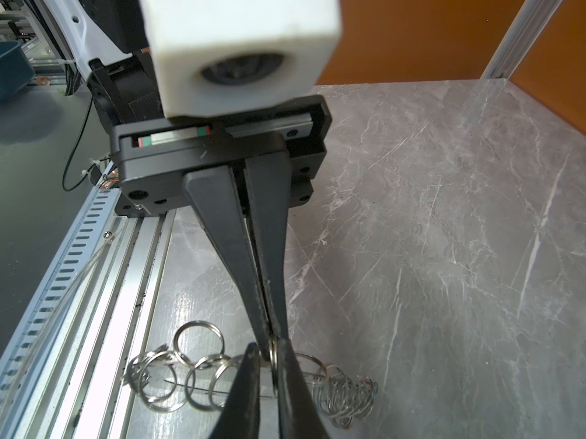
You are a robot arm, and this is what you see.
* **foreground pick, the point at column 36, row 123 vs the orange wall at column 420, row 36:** point at column 36, row 123
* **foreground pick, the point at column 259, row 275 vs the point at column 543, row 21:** point at column 259, row 275
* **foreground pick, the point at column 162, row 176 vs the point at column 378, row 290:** point at column 162, row 176
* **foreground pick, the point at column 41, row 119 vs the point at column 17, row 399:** point at column 17, row 399
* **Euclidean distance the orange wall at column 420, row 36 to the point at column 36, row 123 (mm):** 829
